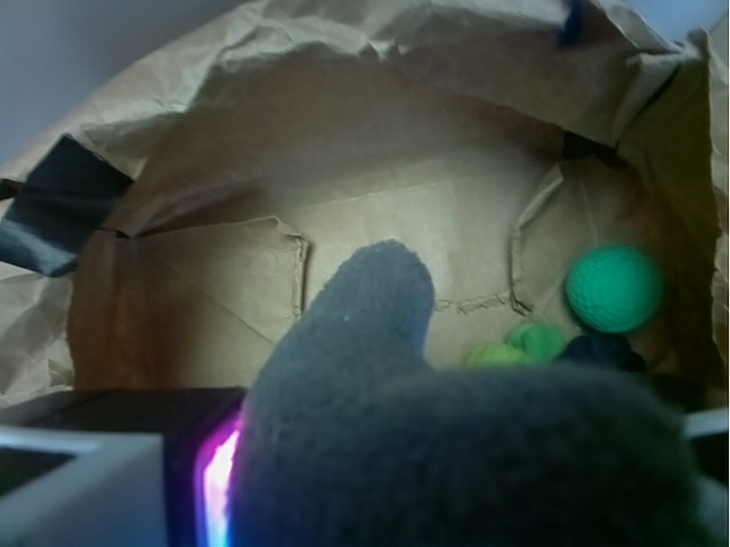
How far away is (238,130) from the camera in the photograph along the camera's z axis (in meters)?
0.166

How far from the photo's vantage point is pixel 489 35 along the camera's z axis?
0.362 ft

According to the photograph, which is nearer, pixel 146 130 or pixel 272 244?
pixel 146 130

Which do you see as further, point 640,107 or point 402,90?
point 402,90

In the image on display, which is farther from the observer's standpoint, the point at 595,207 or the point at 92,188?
the point at 595,207

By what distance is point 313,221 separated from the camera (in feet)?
0.645

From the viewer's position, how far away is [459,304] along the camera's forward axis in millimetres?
187

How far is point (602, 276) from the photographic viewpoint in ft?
0.529

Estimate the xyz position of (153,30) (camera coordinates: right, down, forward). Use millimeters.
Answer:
(-114, -146, 208)

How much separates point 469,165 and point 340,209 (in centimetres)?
7.0

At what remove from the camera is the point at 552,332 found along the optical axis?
169 mm

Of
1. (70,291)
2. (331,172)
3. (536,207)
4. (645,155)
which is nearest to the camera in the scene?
(70,291)

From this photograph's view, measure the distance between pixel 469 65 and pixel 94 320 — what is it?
0.192 m

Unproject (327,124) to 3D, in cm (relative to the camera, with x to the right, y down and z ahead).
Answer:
(-0.9, -7.4, 17.9)

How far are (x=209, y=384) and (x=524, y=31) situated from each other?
0.647 ft

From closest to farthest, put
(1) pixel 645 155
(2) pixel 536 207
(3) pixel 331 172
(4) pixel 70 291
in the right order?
(4) pixel 70 291, (1) pixel 645 155, (2) pixel 536 207, (3) pixel 331 172

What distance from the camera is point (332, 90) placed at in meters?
0.162

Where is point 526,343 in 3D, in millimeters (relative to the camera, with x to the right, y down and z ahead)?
(83, 30, 171)

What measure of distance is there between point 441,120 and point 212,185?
121mm

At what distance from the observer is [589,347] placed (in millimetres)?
171

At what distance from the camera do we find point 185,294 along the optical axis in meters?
0.197

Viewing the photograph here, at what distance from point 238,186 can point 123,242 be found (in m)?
0.070

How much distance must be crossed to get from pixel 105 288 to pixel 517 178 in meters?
0.212
